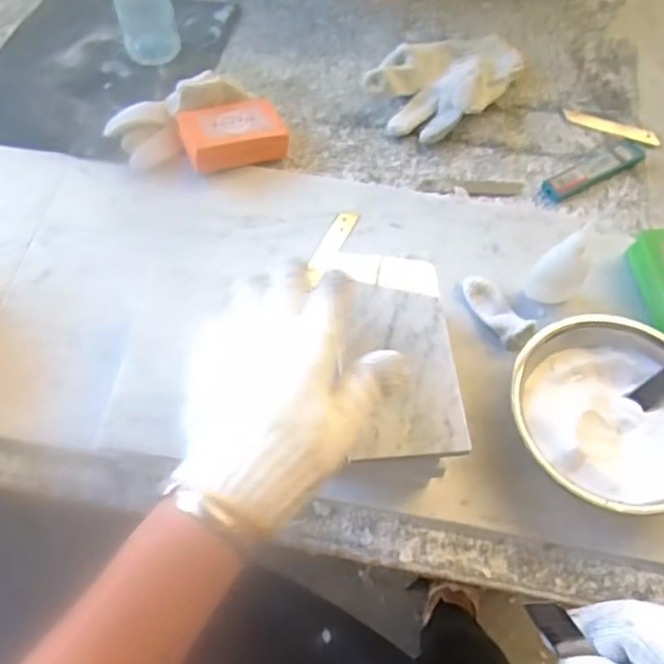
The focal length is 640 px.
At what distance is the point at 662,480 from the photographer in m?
0.442

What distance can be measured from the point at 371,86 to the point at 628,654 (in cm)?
53.4

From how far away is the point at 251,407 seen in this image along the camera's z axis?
333mm

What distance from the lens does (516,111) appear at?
669 millimetres

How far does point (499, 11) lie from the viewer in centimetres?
74.1

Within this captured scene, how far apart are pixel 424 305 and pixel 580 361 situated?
0.143 metres

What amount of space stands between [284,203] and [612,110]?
36.0 centimetres

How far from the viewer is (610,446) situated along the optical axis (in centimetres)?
46.1

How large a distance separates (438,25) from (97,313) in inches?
19.78

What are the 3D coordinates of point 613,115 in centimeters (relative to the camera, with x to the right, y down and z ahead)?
(29.1, -22.4, 66.2)

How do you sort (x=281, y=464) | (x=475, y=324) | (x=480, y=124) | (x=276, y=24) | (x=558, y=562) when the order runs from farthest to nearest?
(x=276, y=24) > (x=480, y=124) > (x=475, y=324) > (x=558, y=562) > (x=281, y=464)

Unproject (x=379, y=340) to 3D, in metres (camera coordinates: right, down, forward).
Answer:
(0.032, 0.006, 0.424)

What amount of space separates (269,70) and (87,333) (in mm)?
359

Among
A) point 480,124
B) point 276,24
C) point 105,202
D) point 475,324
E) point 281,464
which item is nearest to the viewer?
point 281,464

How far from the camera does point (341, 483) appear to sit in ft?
1.522

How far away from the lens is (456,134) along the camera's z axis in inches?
25.63

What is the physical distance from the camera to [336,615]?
54.8 cm

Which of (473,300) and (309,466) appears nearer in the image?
(309,466)

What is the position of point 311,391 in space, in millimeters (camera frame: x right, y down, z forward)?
(-11, 31, 328)

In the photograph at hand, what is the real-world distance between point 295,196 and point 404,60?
0.197 m

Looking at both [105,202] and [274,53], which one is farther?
[274,53]

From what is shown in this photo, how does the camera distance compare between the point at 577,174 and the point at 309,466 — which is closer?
the point at 309,466

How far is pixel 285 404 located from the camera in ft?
1.056
